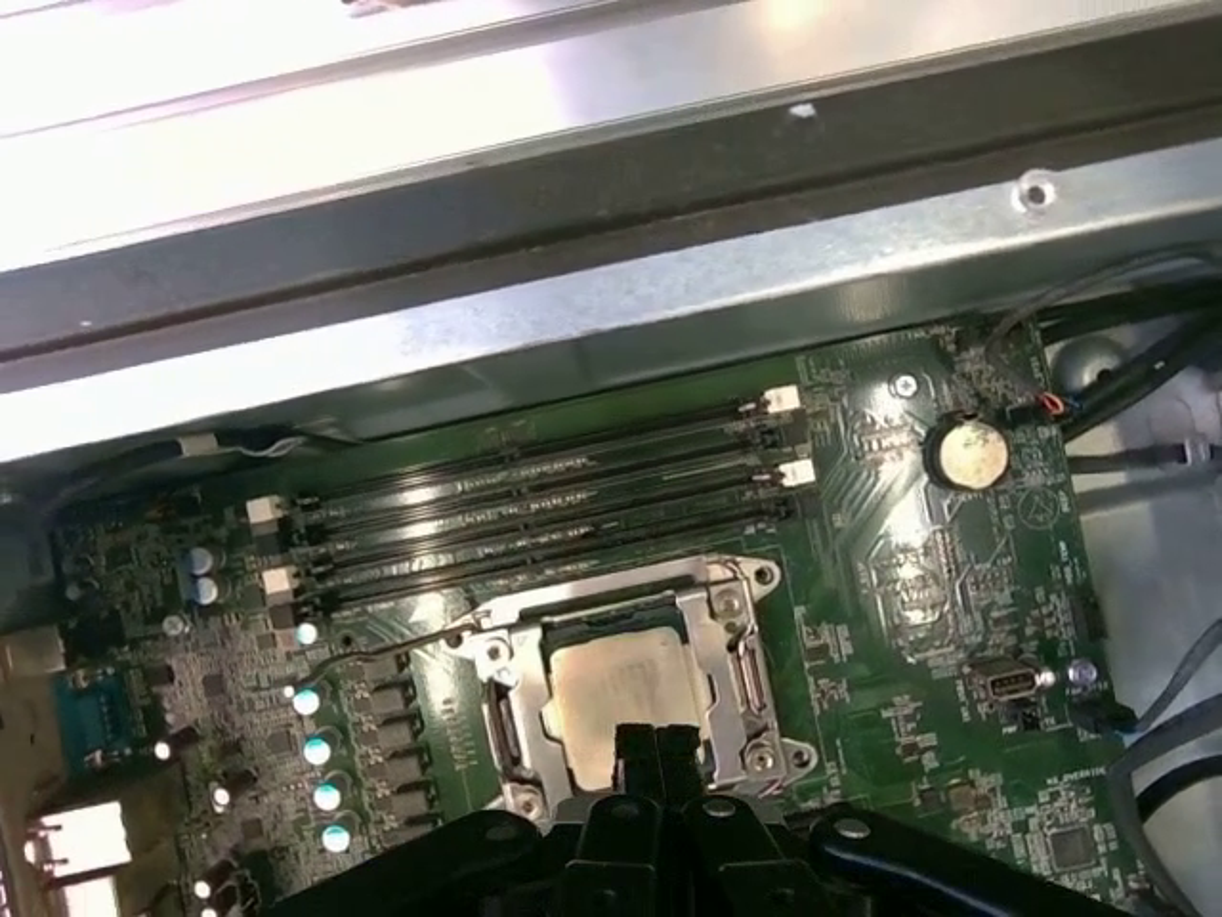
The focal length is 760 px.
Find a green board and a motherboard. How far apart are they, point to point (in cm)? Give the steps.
Green board: at (919, 581), depth: about 22.5 cm
Motherboard: at (812, 554), depth: about 22.5 cm
Gap in the image plane: about 3.3 cm
Depth gap = 22.5 - 22.5 = 0.0 cm
Distance = sqrt(gap in the image plane^2 + depth gap^2) = sqrt(3.3^2 + 0.0^2) = 3.3 cm
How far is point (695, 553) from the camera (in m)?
0.224
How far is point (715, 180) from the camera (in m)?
0.076
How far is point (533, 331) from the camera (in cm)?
7.7
